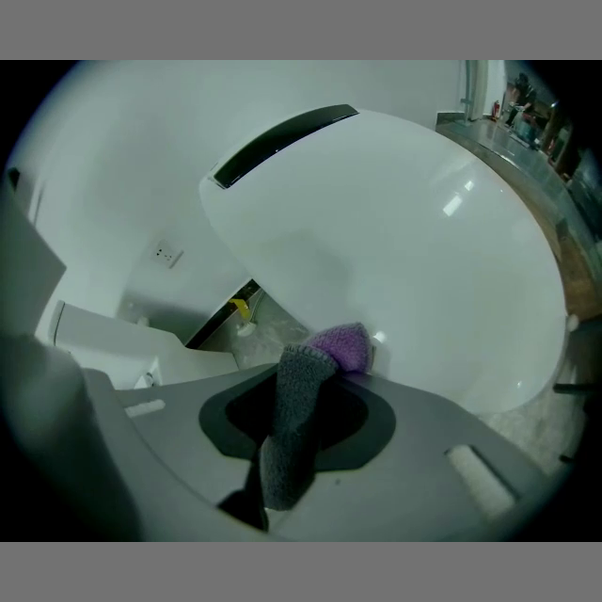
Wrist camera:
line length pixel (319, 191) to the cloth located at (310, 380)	15.1 cm.
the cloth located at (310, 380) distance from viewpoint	7.6 cm.
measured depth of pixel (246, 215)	13.0 cm.
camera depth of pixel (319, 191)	11.5 cm.
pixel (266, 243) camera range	11.7 cm.
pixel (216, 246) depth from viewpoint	45.8 cm.
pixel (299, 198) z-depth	11.7 cm.
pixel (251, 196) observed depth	13.6 cm.
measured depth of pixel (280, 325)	63.8 cm.
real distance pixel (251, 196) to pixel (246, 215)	3.0 cm.
